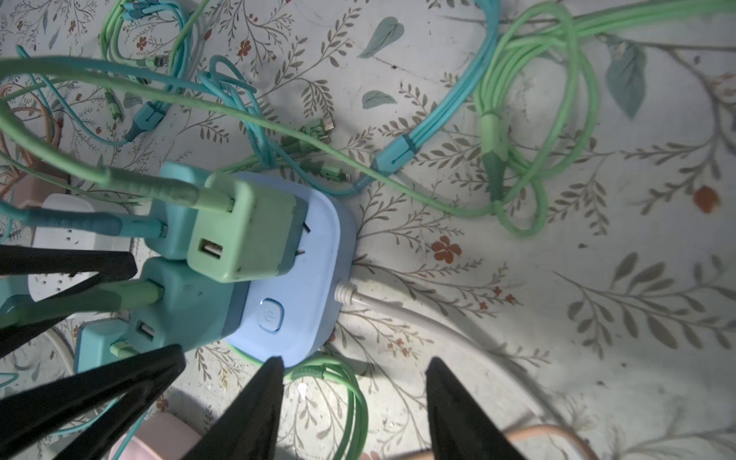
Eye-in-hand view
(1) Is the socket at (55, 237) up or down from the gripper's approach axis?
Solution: Down.
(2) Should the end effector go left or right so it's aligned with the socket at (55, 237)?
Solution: Left.
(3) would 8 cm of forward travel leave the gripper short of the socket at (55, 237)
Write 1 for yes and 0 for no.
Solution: 1
